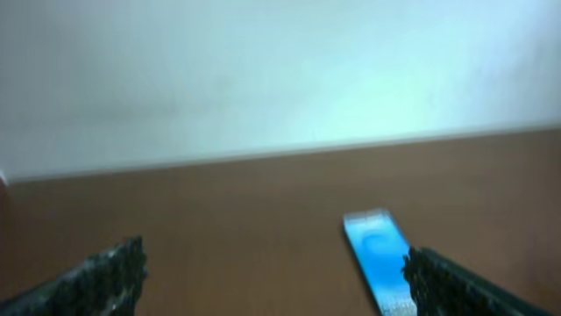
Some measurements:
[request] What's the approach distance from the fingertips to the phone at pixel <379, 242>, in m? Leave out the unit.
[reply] 0.230
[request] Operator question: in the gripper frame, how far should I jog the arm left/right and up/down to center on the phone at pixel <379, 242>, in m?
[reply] 0.136 right; 0.204 down
